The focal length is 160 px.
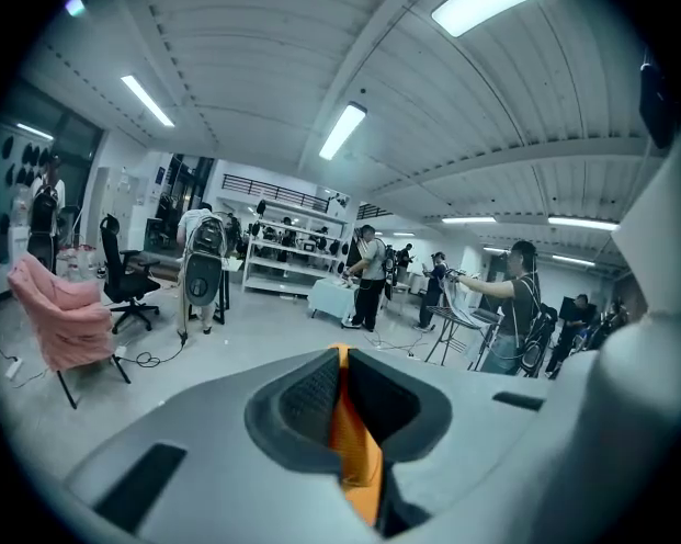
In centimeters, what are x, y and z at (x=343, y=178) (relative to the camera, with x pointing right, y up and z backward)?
(7.6, 218.8, -353.9)

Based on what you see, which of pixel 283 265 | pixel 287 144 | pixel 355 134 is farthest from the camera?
pixel 283 265

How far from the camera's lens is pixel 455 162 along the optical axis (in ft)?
6.065

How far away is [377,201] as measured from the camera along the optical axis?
4.083 metres

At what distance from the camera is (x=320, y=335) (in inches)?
88.40

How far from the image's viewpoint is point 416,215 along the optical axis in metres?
4.426

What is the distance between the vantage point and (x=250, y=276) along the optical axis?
3.420 metres

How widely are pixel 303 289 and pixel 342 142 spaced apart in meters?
2.833

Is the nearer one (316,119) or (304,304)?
(316,119)

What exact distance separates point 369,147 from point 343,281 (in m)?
2.261

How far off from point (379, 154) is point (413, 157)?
54.3 cm

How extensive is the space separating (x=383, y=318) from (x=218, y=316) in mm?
2959

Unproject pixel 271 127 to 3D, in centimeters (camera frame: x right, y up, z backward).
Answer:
(-107.9, 224.4, -196.3)

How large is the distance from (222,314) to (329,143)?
2528mm

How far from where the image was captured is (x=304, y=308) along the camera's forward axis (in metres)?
3.003

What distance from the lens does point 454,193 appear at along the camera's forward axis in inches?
107.00

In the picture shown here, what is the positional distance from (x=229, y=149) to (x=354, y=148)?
2.708 meters

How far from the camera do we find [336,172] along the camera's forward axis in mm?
3321

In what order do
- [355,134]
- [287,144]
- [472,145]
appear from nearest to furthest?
[472,145] → [355,134] → [287,144]

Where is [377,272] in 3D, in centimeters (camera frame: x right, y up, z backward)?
(55.5, -0.9, -242.4)

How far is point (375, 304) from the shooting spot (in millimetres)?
2575

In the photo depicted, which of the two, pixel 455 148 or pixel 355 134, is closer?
pixel 455 148
